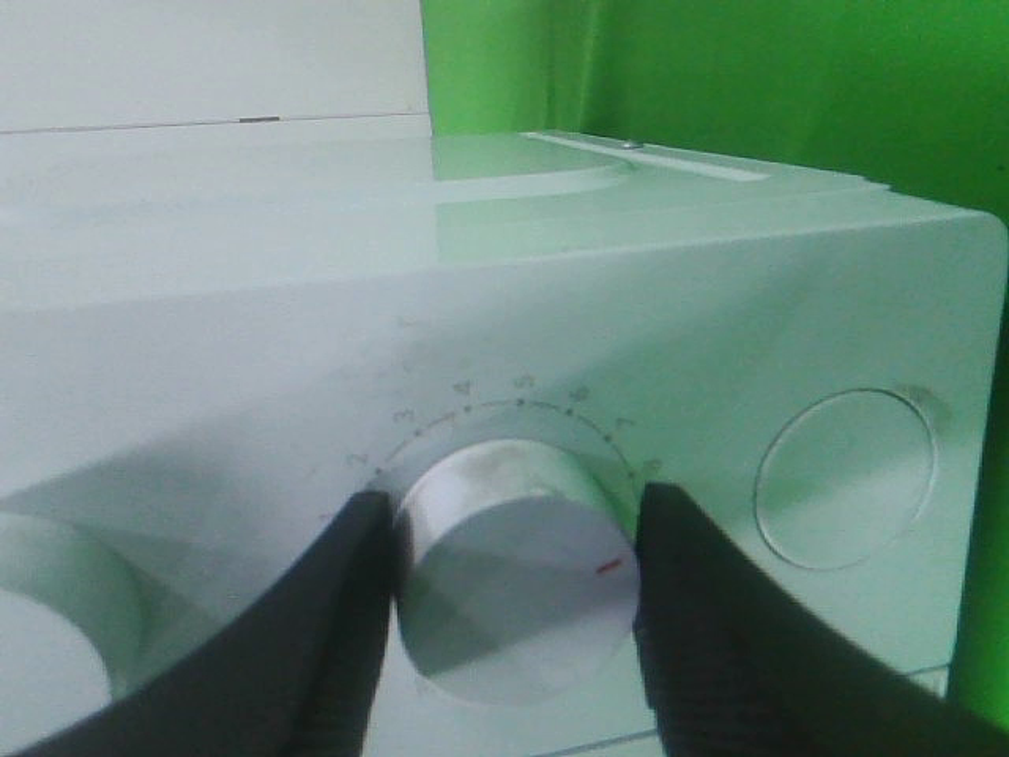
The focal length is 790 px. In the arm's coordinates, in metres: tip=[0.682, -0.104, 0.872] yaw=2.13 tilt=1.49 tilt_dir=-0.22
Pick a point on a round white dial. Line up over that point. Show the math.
Round white dial: pixel (506, 584)
Going straight down, the gripper lands at: (506, 553)
Offset right in the picture ≈ 0.006 m
Offset up in the picture ≈ 0.009 m, after correcting for the viewing angle (in raw pixels, the point is below the landing spot)
Picture right, in the arm's axes = (cos(yaw), sin(yaw)) = (cos(2.13), sin(2.13)) = (-0.531, 0.848)
Picture up, in the arm's axes = (-sin(yaw), cos(yaw)) = (-0.848, -0.531)
Move = offset right * picture right + offset up * picture up = 0.006 * (-0.531, 0.848) + 0.009 * (-0.848, -0.531) = (-0.011, 0.000) m
Target = tip + move = (0.682, -0.104) + (-0.011, 0.000) = (0.671, -0.104) m
Length of the move = sqrt((-0.011)^2 + 0.000^2) = 0.011 m
Lined up before moving (within 0.02 m)? 0.011 < 0.02, so yes
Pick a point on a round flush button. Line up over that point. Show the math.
Round flush button: pixel (845, 480)
Going straight down, the gripper lands at: (506, 553)
Offset right in the picture ≈ -0.007 m, after correcting for the viewing angle (in raw pixels, the point is right of the landing spot)
Offset up in the picture ≈ -0.007 m, after correcting for the viewing angle (in raw pixels, the point is above the landing spot)
Picture right, in the arm's axes = (cos(yaw), sin(yaw)) = (cos(2.13), sin(2.13)) = (-0.531, 0.848)
Picture up, in the arm's axes = (-sin(yaw), cos(yaw)) = (-0.848, -0.531)
Move = offset right * picture right + offset up * picture up = -0.007 * (-0.531, 0.848) + (-0.007) * (-0.848, -0.531) = (0.010, -0.002) m
Target = tip + move = (0.682, -0.104) + (0.010, -0.002) = (0.692, -0.106) m
Length of the move = sqrt(0.010^2 + (-0.002)^2) = 0.010 m
Lined up before moving (within 0.02 m)? 0.010 < 0.02, so yes
